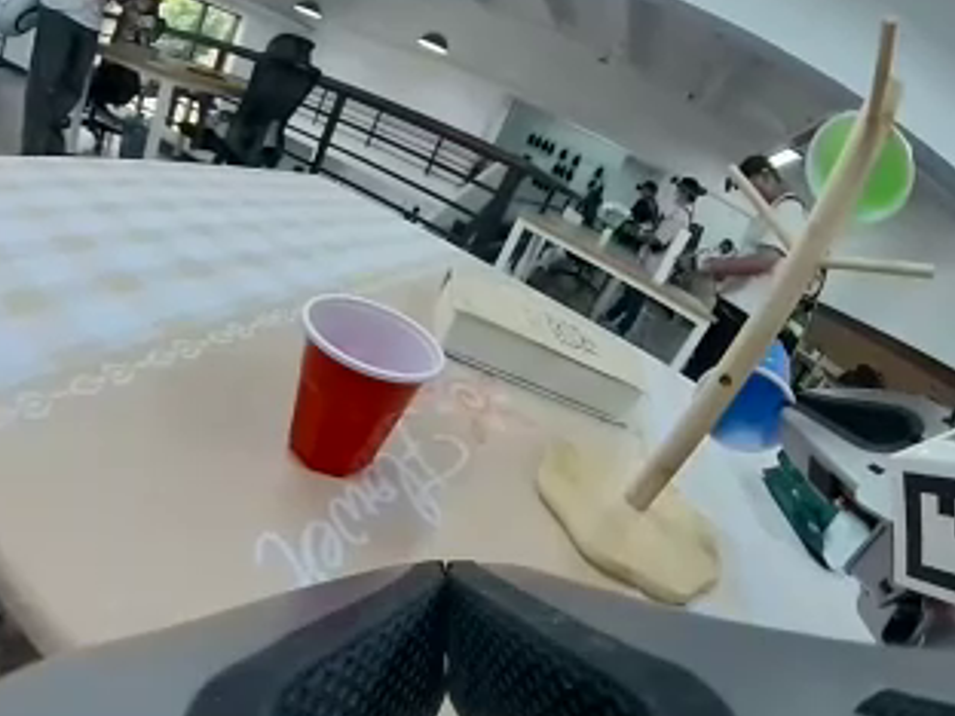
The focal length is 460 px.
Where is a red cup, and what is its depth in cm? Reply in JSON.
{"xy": [356, 380], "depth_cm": 20.0}
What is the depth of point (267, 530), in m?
0.189
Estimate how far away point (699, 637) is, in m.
0.067
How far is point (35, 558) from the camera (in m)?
0.128
